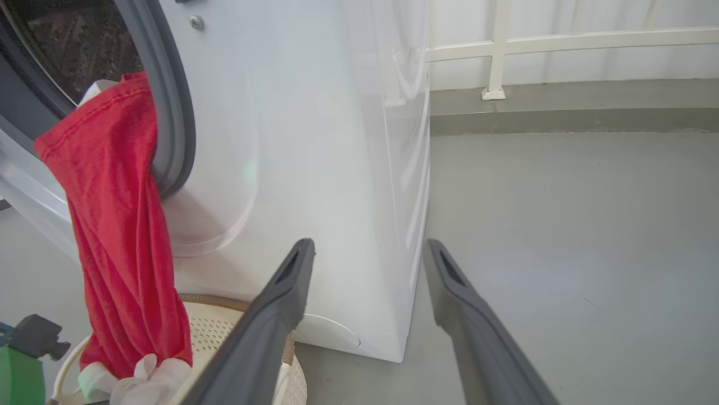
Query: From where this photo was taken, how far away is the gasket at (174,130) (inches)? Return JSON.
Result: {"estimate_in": 9.6}
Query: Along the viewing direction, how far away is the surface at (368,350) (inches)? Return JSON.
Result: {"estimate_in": 16.6}
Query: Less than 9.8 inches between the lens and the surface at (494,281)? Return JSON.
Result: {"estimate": false}
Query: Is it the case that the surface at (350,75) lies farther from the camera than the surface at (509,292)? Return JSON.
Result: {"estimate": false}
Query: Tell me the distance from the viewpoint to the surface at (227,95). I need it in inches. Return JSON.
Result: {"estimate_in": 8.5}
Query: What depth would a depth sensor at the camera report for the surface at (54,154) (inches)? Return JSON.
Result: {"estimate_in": 9.6}
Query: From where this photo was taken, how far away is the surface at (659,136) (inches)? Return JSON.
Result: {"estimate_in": 29.8}
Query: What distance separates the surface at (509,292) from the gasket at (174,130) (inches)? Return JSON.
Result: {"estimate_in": 21.3}
